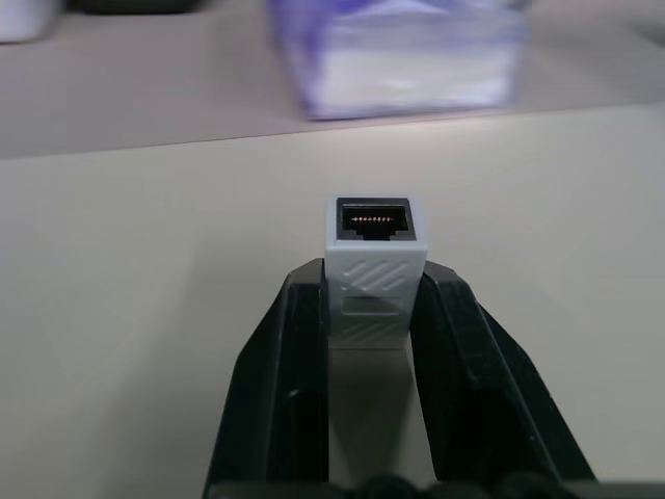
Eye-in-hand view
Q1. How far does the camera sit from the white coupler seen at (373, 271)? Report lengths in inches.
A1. 3.2 inches

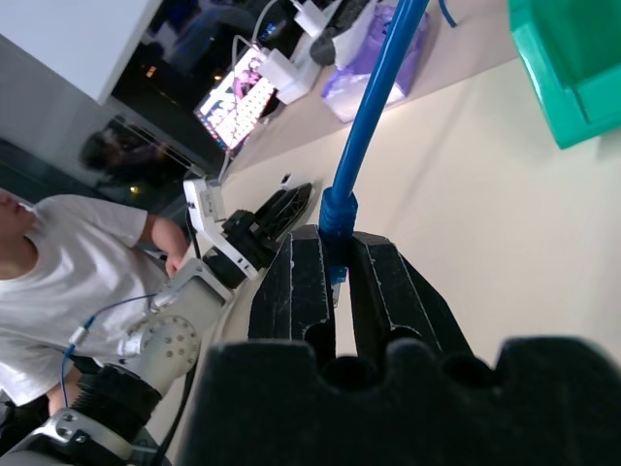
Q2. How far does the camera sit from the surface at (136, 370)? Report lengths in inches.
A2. 12.6 inches

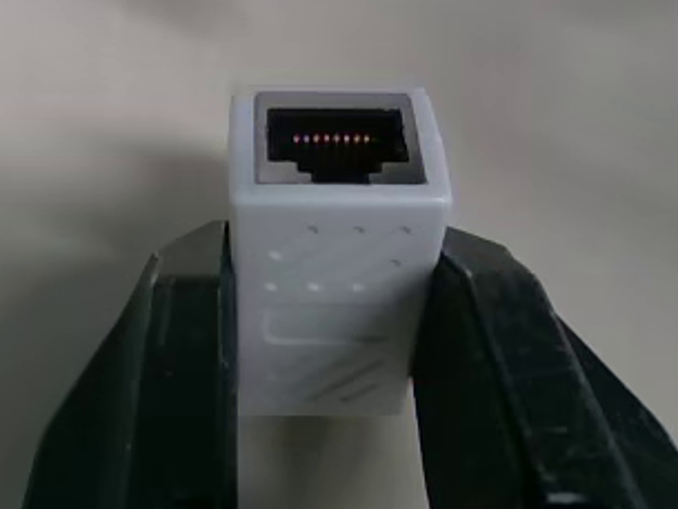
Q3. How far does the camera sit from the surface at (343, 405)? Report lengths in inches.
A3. 3.9 inches

